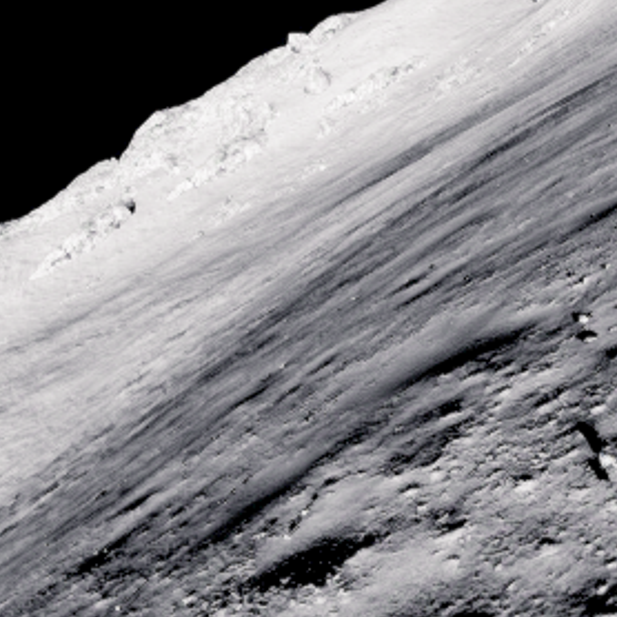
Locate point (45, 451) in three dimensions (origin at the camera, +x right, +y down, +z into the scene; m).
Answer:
(-10.13, 5.52, 27.22)

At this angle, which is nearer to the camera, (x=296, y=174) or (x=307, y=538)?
(x=307, y=538)

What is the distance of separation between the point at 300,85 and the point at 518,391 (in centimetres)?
7917

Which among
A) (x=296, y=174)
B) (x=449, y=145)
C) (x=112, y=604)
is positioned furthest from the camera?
(x=296, y=174)

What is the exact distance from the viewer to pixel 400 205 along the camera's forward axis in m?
20.5

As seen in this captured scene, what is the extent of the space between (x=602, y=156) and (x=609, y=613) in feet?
26.1

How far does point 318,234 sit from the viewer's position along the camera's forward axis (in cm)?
2886

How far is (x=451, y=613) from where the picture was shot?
250cm

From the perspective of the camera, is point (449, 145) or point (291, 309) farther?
point (449, 145)

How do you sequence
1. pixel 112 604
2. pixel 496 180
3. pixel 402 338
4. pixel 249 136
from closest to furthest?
pixel 112 604, pixel 402 338, pixel 496 180, pixel 249 136

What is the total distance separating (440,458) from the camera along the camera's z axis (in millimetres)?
3607

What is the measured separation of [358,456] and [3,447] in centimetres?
3274

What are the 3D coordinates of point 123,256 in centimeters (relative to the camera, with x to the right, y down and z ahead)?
(-1764, -497, 6753)

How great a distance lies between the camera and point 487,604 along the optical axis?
244 cm

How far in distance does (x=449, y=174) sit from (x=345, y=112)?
51.1m

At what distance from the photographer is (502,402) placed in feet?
12.5

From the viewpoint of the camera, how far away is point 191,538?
474 centimetres

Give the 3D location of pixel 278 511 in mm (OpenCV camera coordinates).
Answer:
(-173, 1176, 4098)

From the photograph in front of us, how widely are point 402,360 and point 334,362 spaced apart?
5.30 ft

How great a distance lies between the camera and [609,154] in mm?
8904

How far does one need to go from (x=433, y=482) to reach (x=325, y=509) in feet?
2.24

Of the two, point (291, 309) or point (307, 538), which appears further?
point (291, 309)

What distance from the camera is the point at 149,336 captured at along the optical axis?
34.8 m
